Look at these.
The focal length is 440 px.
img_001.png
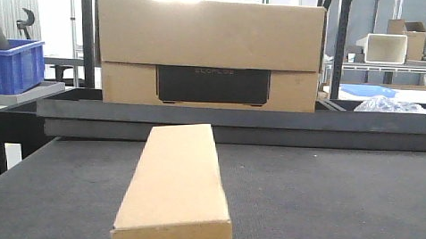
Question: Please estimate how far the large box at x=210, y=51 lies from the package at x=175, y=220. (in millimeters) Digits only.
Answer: 797

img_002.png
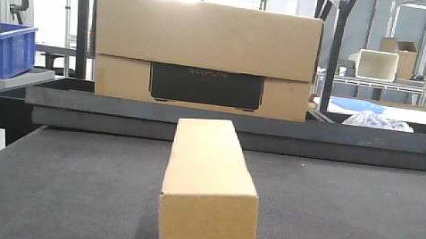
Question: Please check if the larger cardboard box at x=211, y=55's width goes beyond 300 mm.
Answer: No

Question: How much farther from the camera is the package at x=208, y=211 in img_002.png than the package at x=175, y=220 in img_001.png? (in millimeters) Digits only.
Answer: 77

